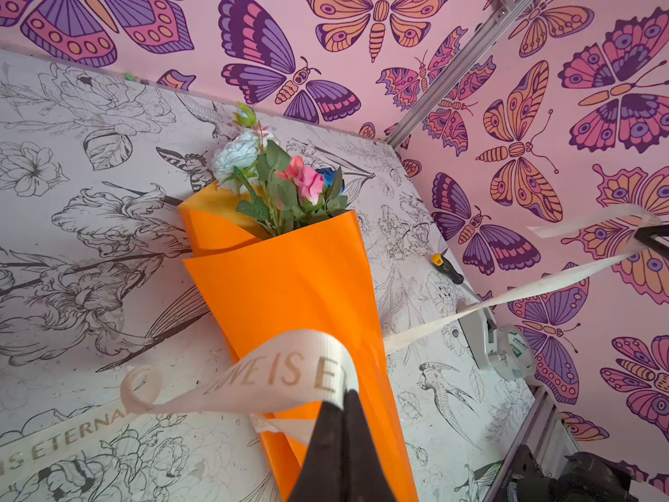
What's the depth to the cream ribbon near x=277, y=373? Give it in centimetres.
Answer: 9.1
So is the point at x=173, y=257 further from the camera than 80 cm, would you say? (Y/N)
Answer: N
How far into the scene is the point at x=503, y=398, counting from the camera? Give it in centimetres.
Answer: 56.2
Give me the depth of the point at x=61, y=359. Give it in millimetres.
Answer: 241
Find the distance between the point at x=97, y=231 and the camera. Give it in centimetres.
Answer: 30.0
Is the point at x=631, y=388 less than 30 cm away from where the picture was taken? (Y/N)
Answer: N
